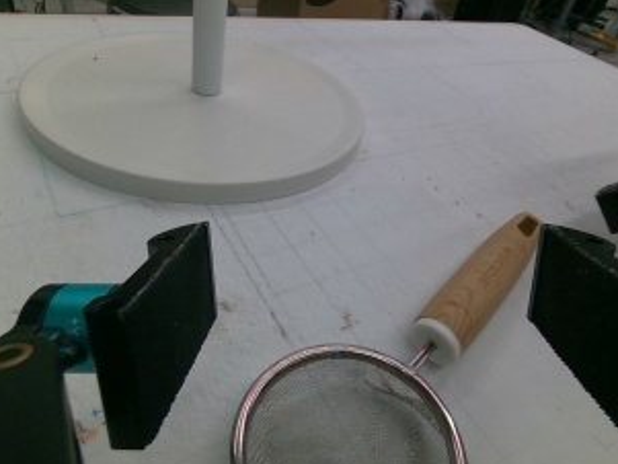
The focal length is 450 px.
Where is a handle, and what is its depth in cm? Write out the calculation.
Position in the image: (462, 306)
Edge pixels: (459, 267), (500, 302)
Size in pixels = sqrt((500 - 459)^2 + (302 - 267)^2) = 54 px
Physical size: about 2.3 cm
Depth = focal length * physical size / size in pixels = 450 * 2.3 / 54 = 19.2 cm
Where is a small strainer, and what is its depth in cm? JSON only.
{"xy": [343, 415], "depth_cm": 15.5}
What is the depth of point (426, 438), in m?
0.153
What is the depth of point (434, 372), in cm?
17.6
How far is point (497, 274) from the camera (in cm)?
20.2
